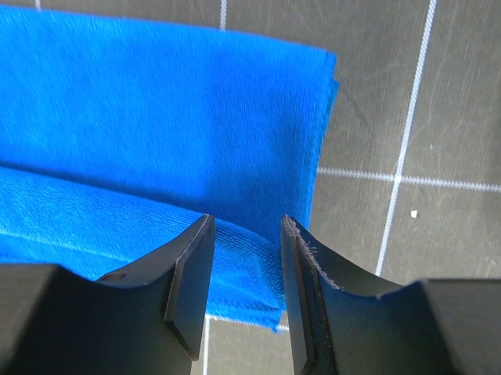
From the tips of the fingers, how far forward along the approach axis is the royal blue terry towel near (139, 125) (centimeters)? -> 5.1 cm ahead.
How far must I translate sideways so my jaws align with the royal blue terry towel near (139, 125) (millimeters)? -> For the royal blue terry towel near (139, 125): 59 mm to the left.
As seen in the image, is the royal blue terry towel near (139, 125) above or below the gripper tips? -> The royal blue terry towel near (139, 125) appears above the gripper tips in the image.
